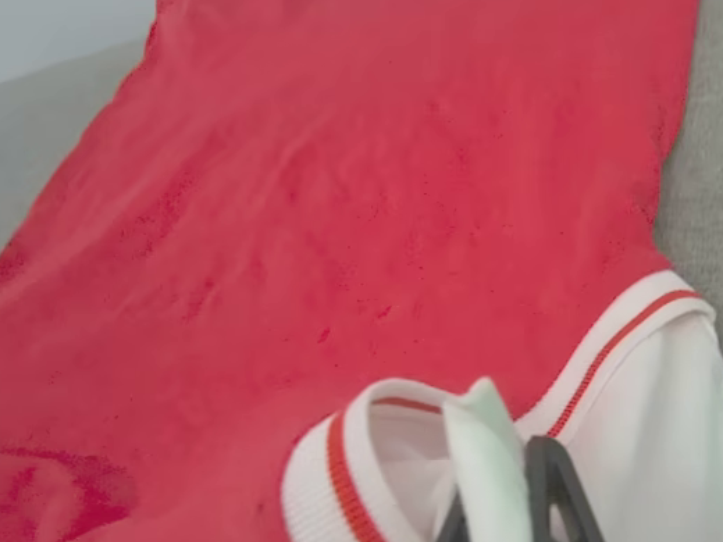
[request] Can you tell how far the spot at pixel (x=647, y=370) is from the camera?
[reply] Its depth is about 6.2 inches.
[request] What distance separates the spot at pixel (x=588, y=220) from the spot at pixel (x=554, y=321)?
[reply] Straight line: 1.5 inches.
[request] How far is the spot at pixel (x=248, y=52) to the spot at pixel (x=572, y=34)?
[reply] Approximately 7.8 inches.
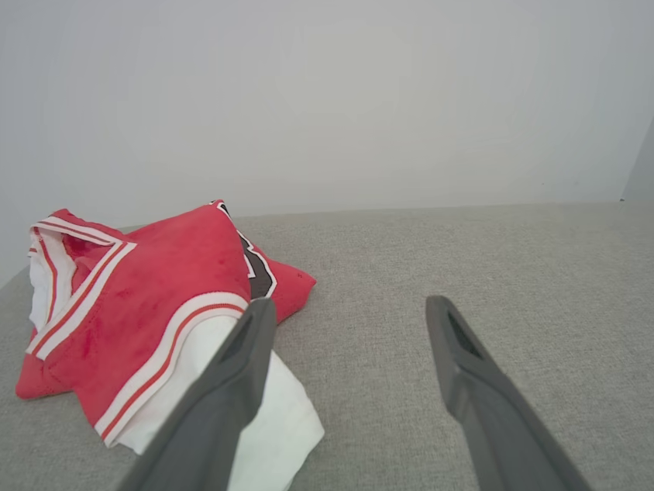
[request] Can you tell how far the spot at pixel (x=184, y=372) is from the camera?
[reply] Its depth is about 7.7 inches.
[request] What distance separates the spot at pixel (x=184, y=372) from the spot at pixel (x=67, y=10)?
[reply] Straight line: 19.5 inches.
[request] How far is the spot at pixel (x=583, y=408) to the spot at pixel (x=74, y=447)?
[reply] Approximately 11.3 inches.
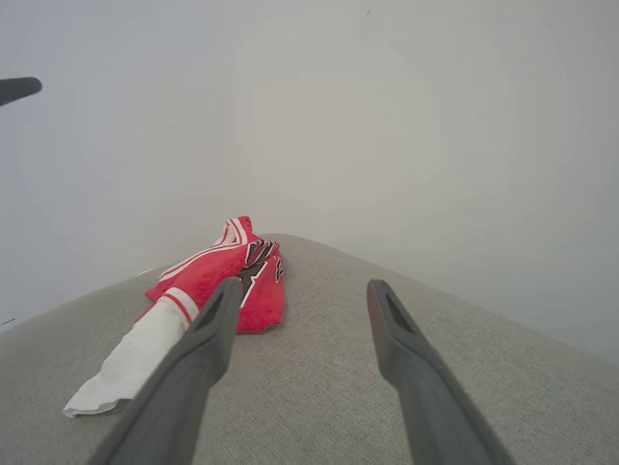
[request] Can you tell how far the spot at pixel (x=205, y=343) is from the camera?
[reply] Its depth is about 3.1 inches.
[request] What distance separates the spot at pixel (x=347, y=365) from the spot at pixel (x=464, y=258)?
[reply] Straight line: 11.6 inches.
[request] How far is the spot at pixel (x=616, y=360) to the spot at pixel (x=371, y=403)?
[reply] Approximately 13.6 inches.
